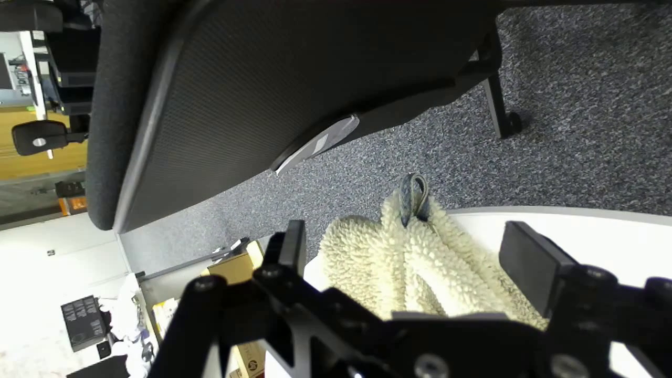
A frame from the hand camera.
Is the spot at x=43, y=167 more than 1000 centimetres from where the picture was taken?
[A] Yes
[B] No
[B] No
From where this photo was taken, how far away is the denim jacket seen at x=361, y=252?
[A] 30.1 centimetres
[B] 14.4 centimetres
[A] 30.1 centimetres
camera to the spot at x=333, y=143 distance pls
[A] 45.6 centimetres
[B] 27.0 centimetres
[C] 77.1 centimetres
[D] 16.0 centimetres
[A] 45.6 centimetres
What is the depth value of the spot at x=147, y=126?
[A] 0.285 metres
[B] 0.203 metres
[B] 0.203 metres
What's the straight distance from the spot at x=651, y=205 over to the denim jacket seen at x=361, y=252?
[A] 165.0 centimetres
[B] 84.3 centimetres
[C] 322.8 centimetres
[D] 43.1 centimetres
[B] 84.3 centimetres
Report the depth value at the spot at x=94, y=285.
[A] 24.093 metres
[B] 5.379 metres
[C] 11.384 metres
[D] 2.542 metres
[B] 5.379 metres
